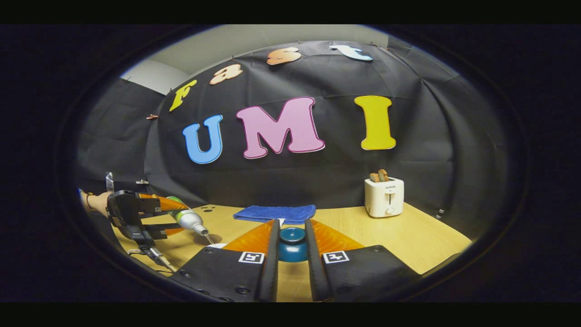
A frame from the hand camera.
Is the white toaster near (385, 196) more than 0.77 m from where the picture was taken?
No.

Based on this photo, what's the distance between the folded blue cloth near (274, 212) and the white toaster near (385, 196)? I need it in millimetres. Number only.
458

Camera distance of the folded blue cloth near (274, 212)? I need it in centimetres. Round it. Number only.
60

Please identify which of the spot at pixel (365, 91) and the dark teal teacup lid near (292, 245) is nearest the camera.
dark teal teacup lid near (292, 245)

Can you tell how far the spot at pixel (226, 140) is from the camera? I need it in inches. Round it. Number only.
24

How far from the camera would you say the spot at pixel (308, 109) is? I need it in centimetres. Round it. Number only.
47

